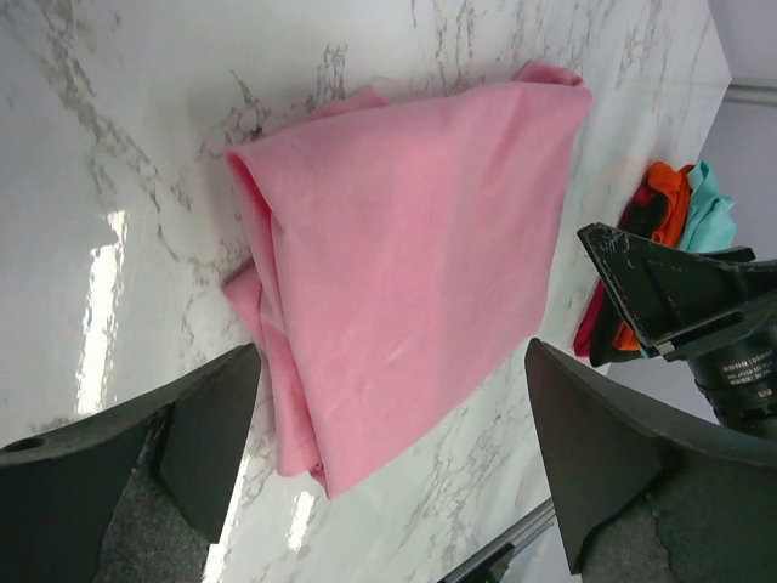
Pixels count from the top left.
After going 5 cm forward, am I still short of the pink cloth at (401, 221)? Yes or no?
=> Yes
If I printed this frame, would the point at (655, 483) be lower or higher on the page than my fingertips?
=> Lower
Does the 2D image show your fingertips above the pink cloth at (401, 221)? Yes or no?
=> No
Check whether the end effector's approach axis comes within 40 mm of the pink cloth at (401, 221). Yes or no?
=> Yes
